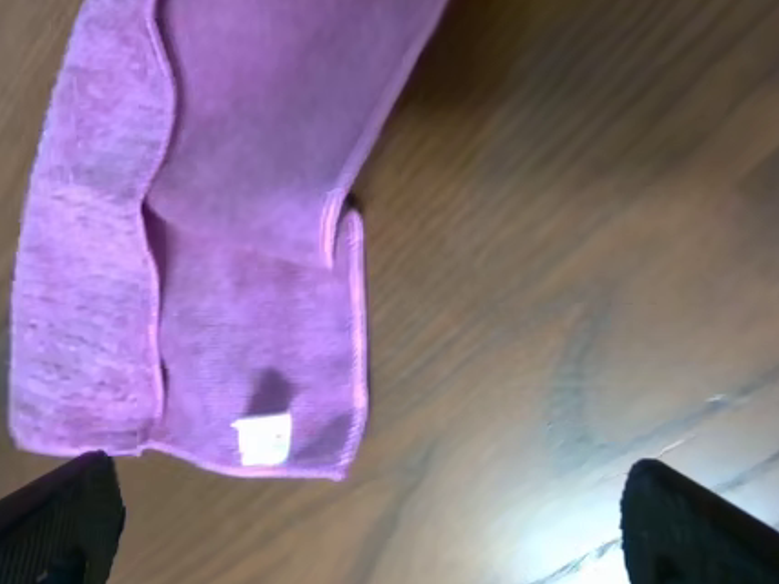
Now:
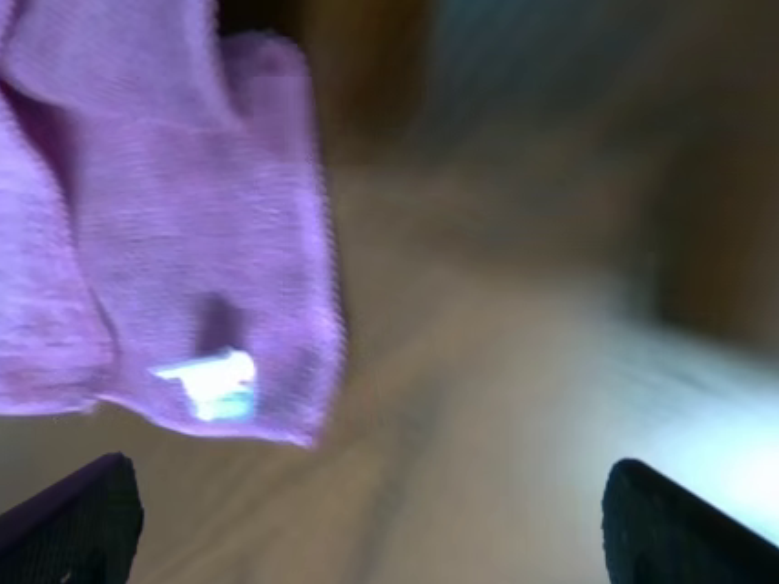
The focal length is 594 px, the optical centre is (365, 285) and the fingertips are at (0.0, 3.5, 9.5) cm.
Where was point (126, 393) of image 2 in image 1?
[172, 442]
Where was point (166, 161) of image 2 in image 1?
[243, 272]
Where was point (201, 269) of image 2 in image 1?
[262, 351]
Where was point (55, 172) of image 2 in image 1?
[157, 271]
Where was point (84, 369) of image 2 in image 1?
[137, 421]
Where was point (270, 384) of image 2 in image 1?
[304, 438]
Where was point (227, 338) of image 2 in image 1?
[274, 403]
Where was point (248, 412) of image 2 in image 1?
[283, 458]
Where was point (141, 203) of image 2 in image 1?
[217, 299]
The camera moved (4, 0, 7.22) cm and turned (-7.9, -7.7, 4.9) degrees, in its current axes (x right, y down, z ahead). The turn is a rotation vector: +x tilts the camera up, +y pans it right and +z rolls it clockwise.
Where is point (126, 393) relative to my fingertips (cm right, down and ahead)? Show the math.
In image 1: (172, 442)
Lens distortion: small
With the camera's turn undone = (172, 442) rotated by (7.9, 7.7, -4.9) degrees = (271, 365)
Parallax in x = 271 - 126 = 145 px
Pixels from centre = 271 - 365 = -94 px
Depth = (focal length × move right - pixels from centre × move ahead) / parallax = (594 × 4 - (-94) × 7.22) / 145 = (2376 - (-678.68)) / 145 = 3054.68 / 145 = 21.1 cm
Right of the camera = (x - centre x) × depth / focal length = (126 - 365) × 21.1 / 594 = -8.5 cm
Down from the camera = (y - centre y) × depth / focal length = (393 - 285) × 21.1 / 594 = 3.8 cm
Offset = (right, down, depth) - fingertips = (-8.5, 3.8, 21.1) - (0.0, 3.5, 9.5) = (-8.5, 0.3, 11.6) cm
Would the fingertips close on that exact spot? no
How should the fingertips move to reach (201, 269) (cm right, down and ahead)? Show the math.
In image 1: (262, 351)
Lens distortion: small
With the camera's turn undone = (262, 351) rotated by (7.9, 7.7, -4.9) degrees = (346, 273)
Parallax in x = 346 - 201 = 145 px
Pixels from centre = 346 - 365 = -19 px
Depth = (focal length × move right - pixels from centre × move ahead) / parallax = (594 × 4 - (-19) × 7.22) / 145 = (2376 - (-137.18)) / 145 = 2513.18 / 145 = 17.3 cm
Right of the camera = (x - centre x) × depth / focal length = (201 - 365) × 17.3 / 594 = -4.8 cm
Down from the camera = (y - centre y) × depth / focal length = (269 - 285) × 17.3 / 594 = -0.5 cm
Offset = (right, down, depth) - fingertips = (-4.8, -0.5, 17.3) - (0.0, 3.5, 9.5) = (-4.8, -4.0, 7.8) cm
Would the fingertips close on that exact spot? no
